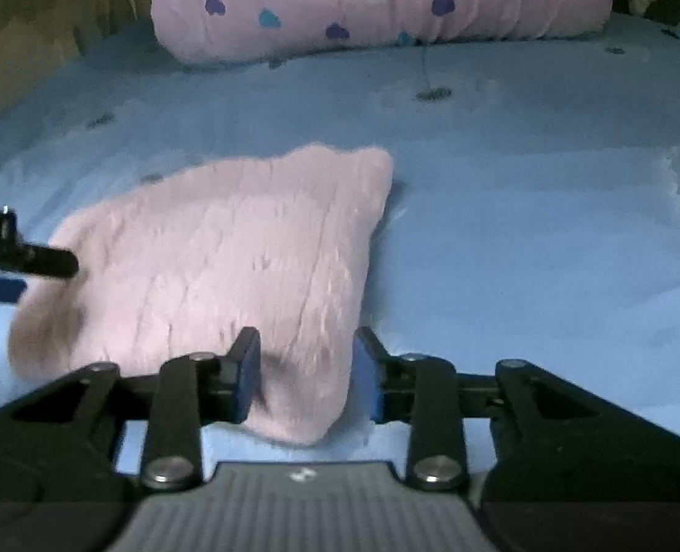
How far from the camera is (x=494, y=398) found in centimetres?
8.7

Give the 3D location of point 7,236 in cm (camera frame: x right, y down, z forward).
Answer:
(-16.0, -1.5, 17.7)

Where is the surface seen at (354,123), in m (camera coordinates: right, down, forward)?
(0.018, -0.175, 0.506)

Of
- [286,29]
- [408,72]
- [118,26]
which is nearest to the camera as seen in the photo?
[408,72]

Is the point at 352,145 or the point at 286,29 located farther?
the point at 286,29

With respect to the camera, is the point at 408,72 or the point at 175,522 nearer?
the point at 175,522

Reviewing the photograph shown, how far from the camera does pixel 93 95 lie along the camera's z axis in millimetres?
945

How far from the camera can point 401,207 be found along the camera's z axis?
349 mm

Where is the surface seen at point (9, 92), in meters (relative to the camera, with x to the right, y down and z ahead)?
(-0.913, -0.493, 0.945)

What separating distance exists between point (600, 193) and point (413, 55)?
1.588 ft

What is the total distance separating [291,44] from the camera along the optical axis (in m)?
0.754

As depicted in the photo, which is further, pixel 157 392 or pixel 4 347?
pixel 4 347

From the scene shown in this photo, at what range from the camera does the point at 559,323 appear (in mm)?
236

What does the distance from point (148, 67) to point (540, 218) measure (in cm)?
110.4

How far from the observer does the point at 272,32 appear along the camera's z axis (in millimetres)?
734

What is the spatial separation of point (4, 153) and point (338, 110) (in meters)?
0.713

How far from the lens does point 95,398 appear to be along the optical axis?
0.243ft

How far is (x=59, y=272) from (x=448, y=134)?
0.380m

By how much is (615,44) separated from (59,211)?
89.4cm

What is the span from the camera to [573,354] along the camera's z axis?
0.219 meters

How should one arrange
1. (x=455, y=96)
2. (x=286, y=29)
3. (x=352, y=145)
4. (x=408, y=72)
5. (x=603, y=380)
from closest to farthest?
1. (x=603, y=380)
2. (x=352, y=145)
3. (x=455, y=96)
4. (x=408, y=72)
5. (x=286, y=29)

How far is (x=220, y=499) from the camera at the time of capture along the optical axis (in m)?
0.053

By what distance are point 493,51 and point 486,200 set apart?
44.9 centimetres
